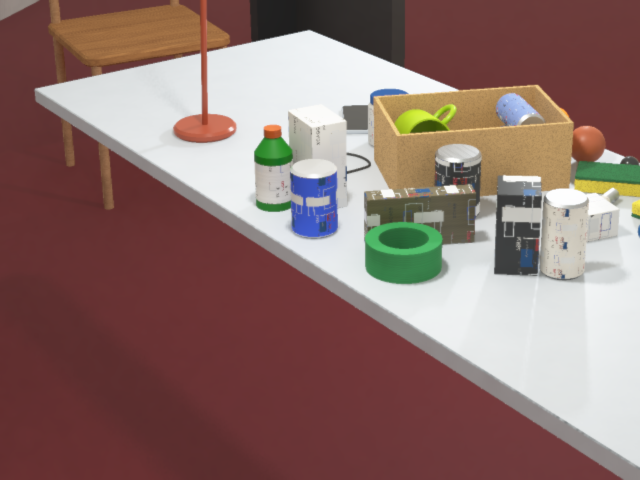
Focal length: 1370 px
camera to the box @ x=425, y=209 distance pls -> The box @ x=425, y=209 sits 2.11 m from the camera.
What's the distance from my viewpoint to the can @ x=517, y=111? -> From the lens, the can @ x=517, y=111 is about 2.34 m away.
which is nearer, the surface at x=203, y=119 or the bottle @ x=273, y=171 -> Checking the surface at x=203, y=119 against the bottle @ x=273, y=171, the one with less depth is the bottle @ x=273, y=171.
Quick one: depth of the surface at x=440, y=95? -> The distance between the lens and the surface at x=440, y=95 is 2.44 m.
